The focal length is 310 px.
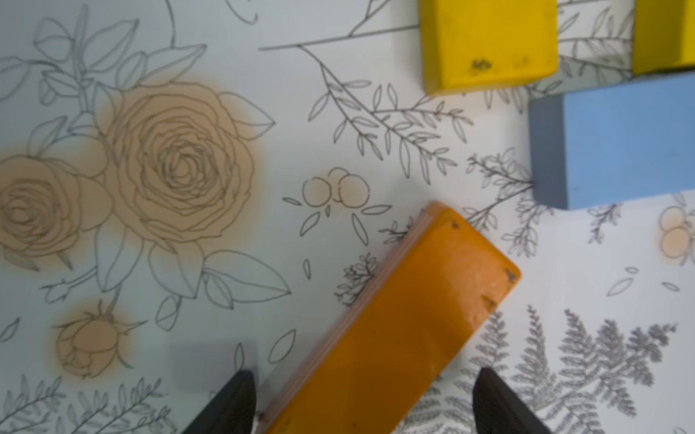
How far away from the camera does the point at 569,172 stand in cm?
7.9

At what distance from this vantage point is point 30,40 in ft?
0.268

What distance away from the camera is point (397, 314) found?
84 millimetres

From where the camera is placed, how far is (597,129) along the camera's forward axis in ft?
0.253

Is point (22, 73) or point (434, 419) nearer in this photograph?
point (22, 73)

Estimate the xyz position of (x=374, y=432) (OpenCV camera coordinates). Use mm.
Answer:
(8, 56, 90)

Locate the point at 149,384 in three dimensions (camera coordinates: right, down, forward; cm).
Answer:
(-6.0, 4.7, 10.0)

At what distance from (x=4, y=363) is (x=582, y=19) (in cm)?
19.1

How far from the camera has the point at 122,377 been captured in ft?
0.327

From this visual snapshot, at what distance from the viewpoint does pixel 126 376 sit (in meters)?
0.100

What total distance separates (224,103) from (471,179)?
7.2cm

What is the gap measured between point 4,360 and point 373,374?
10.7 cm

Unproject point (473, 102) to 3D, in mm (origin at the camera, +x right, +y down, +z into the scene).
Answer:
(36, -31, 88)

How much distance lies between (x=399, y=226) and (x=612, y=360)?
0.283 feet

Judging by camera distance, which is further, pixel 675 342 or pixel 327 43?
pixel 675 342

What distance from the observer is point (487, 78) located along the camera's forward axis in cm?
7.4

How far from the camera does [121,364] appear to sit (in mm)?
99

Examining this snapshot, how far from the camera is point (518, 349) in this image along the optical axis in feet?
0.337

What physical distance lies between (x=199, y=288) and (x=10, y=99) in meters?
0.066

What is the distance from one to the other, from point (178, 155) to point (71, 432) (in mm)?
88
